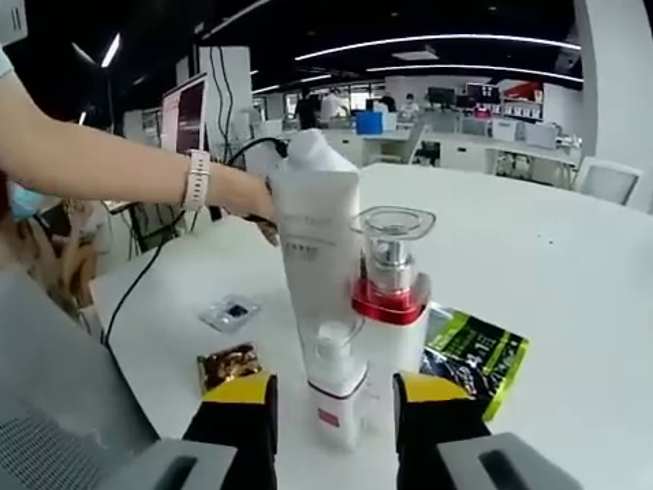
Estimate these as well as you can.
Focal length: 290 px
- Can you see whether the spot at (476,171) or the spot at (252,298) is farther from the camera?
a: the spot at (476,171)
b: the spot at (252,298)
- a
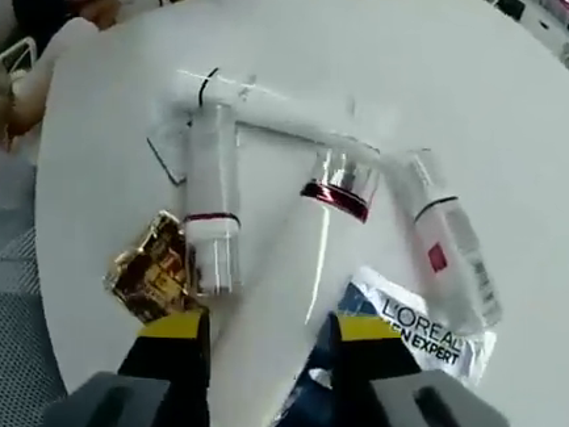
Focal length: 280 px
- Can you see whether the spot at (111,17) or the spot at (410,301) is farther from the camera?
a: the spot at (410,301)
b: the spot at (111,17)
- b
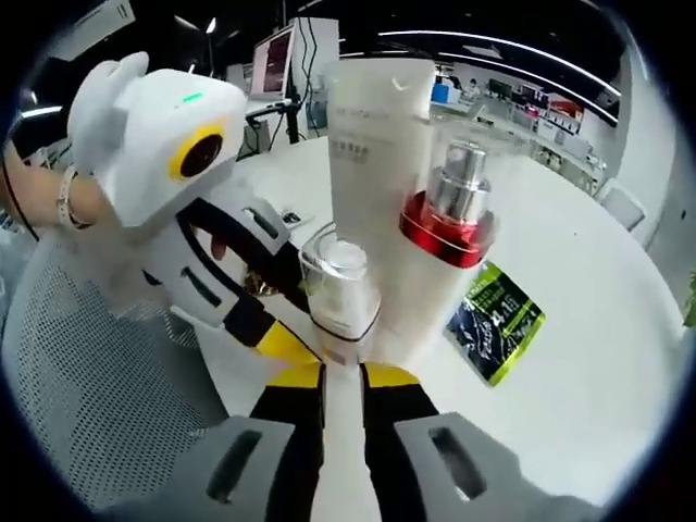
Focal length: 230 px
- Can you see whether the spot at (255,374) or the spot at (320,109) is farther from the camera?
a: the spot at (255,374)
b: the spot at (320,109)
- b
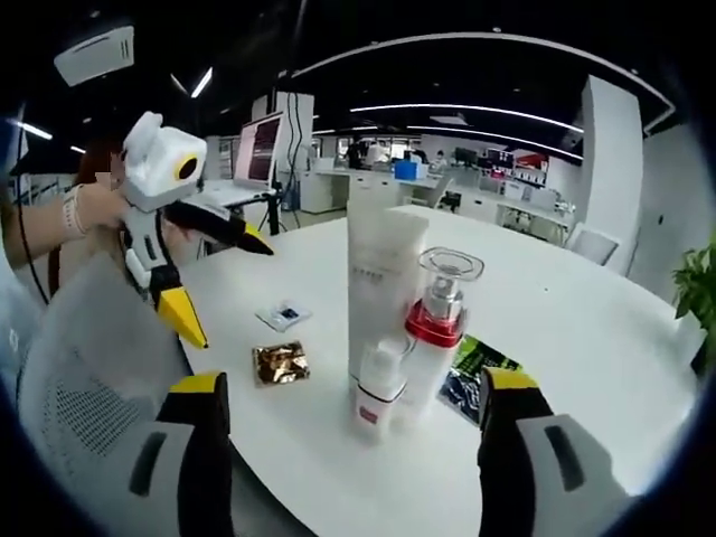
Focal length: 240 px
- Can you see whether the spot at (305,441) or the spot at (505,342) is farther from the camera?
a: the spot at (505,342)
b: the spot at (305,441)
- a
